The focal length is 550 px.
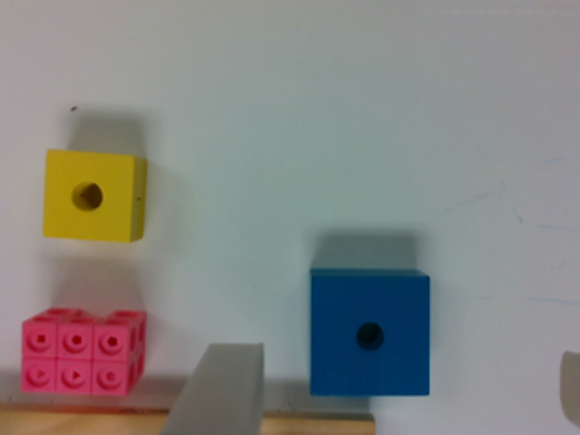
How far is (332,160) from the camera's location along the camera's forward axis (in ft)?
1.107

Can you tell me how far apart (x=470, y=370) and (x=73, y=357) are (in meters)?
0.231

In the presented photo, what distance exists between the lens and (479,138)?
338 mm

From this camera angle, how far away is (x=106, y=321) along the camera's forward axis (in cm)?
31.2

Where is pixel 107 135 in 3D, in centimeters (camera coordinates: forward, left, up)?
(33.5, 11.0, 4.9)

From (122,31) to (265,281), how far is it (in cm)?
17.2

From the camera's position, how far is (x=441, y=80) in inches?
13.25

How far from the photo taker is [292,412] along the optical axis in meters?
0.341

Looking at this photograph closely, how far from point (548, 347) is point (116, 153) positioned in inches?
11.29

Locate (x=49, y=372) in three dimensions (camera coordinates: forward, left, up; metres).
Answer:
(0.303, 0.130, -0.084)

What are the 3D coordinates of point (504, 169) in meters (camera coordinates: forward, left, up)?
(0.339, -0.129, 0.028)

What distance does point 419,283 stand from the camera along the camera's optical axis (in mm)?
306

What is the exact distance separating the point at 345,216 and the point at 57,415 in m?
0.205

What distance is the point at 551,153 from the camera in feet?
1.112

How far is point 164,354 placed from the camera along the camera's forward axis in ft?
1.113

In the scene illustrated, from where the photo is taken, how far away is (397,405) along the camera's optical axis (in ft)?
1.121

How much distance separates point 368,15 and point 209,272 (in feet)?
0.598

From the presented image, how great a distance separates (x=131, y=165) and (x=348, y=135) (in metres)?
0.128
